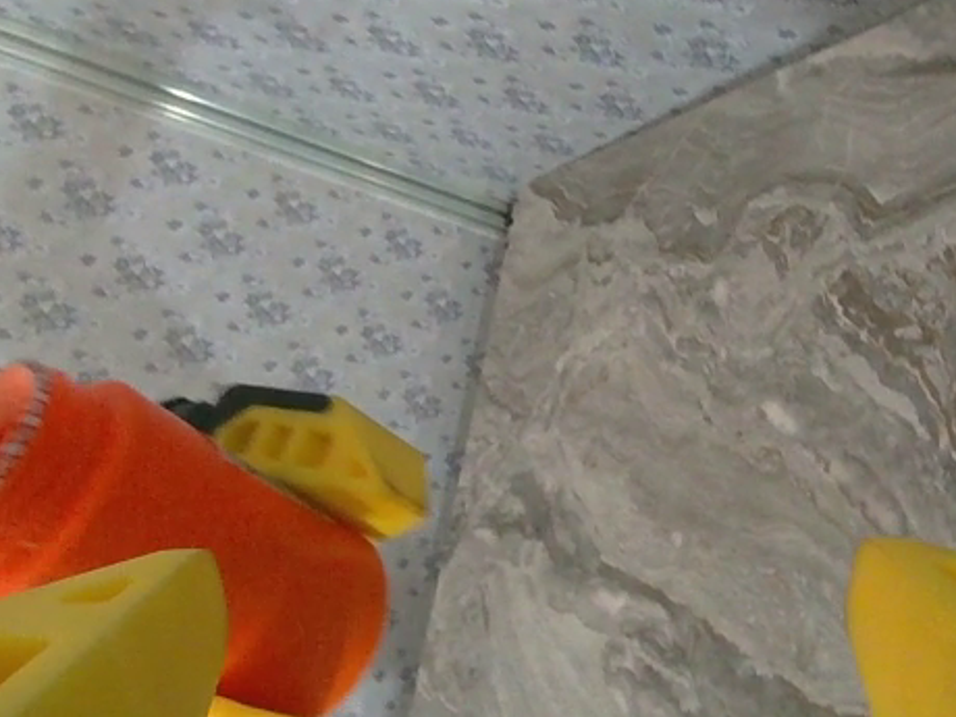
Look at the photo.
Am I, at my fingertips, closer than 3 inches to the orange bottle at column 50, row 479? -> no
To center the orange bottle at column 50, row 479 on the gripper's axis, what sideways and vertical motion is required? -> left: 3.4 inches, down: 0.8 inches
